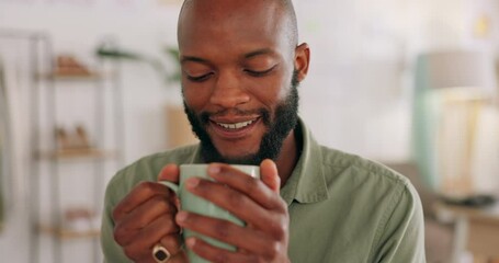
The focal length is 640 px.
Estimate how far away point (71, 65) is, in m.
3.12
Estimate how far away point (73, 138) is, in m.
3.19
